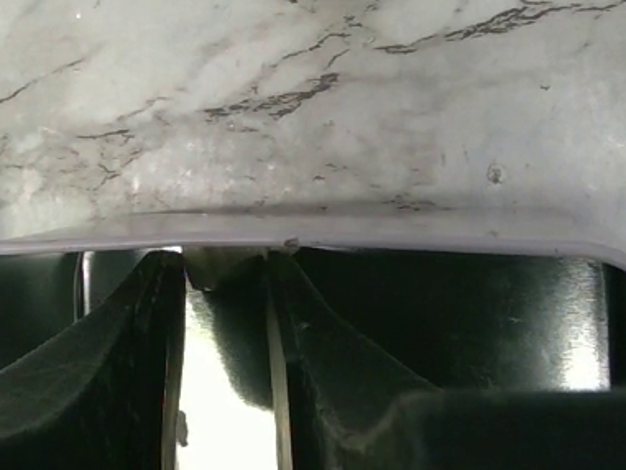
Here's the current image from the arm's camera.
Operator: What distance is the point at (474, 69) from the camera at?
Robot: approx. 14.2 cm
Operator: From this vantage point, how far off is the point at (546, 298)?
Robot: approx. 14.1 cm
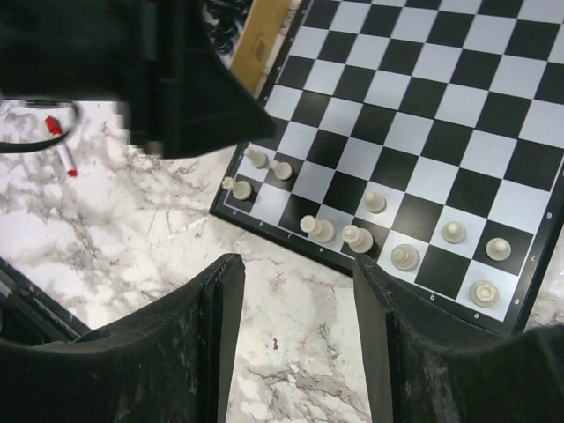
Operator: What distance is the point at (397, 154) from the camera at?
Robot: approx. 30.6 cm
Operator: From this vantage point, how far off is the point at (350, 384)?
Robot: approx. 30.0 cm
